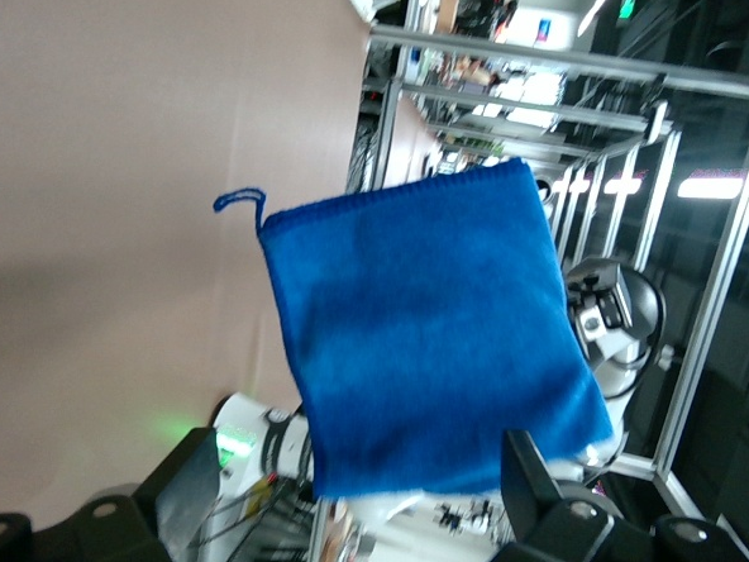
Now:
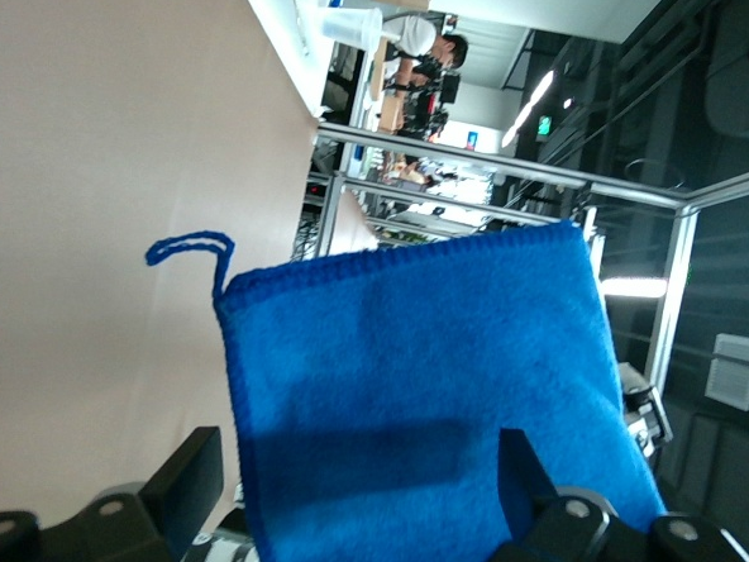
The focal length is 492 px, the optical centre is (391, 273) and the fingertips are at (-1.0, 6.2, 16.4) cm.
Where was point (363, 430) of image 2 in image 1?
[359, 314]
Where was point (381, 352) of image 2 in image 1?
[369, 262]
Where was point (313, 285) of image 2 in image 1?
[320, 219]
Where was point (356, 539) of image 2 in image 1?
[360, 384]
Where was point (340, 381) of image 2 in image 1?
[344, 282]
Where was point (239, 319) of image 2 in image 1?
[273, 244]
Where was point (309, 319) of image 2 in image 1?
[320, 242]
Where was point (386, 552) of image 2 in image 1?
[381, 392]
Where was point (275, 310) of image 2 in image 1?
[296, 237]
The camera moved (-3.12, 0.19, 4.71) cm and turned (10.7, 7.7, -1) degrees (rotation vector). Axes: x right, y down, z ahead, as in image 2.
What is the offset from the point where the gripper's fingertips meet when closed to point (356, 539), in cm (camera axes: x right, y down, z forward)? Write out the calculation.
Match in image 1: (360, 384)
Lens distortion: small
With the camera's turn undone = (360, 384) rotated by (-10.7, -7.7, 1) degrees = (285, 488)
Shift in x = 285 - 356 = -71 px
Pixels from centre = 285 - 391 = -106 px
Depth = (focal length · move right - pixels from centre · move ahead) / shift = (492 · (-3.12) - (-106) · 4.71) / (-71) = (-1535.04 - (-499.26)) / (-71) = -1035.78 / (-71) = 14.6 cm
Right of the camera = (x - centre x) · depth / focal length = (356 - 391) · 14.6 / 492 = -1.0 cm
Down from the camera = (y - centre y) · depth / focal length = (539 - 273) · 14.6 / 492 = 7.9 cm
Offset = (right, down, depth) - fingertips = (-1.0, 7.9, 14.6) - (-1.0, 6.2, 16.4) = (0.0, 1.7, -1.8) cm
Between the fingers? maybe
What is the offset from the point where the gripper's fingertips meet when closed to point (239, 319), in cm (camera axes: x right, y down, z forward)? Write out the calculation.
Match in image 1: (273, 244)
Lens distortion: small
With the camera's turn undone = (273, 244) rotated by (-10.7, -7.7, 1) degrees = (199, 334)
Shift in x = 199 - 239 = -40 px
Pixels from centre = 199 - 391 = -192 px
Depth = (focal length · move right - pixels from centre · move ahead) / shift = (492 · (-3.12) - (-192) · 4.71) / (-40) = (-1535.04 - (-904.32)) / (-40) = -630.72 / (-40) = 15.8 cm
Right of the camera = (x - centre x) · depth / focal length = (239 - 391) · 15.8 / 492 = -4.9 cm
Down from the camera = (y - centre y) · depth / focal length = (319 - 273) · 15.8 / 492 = 1.5 cm
Offset = (right, down, depth) - fingertips = (-4.9, 1.5, 15.8) - (-1.0, 6.2, 16.4) = (-3.9, -4.7, -0.6) cm
Between the fingers? no
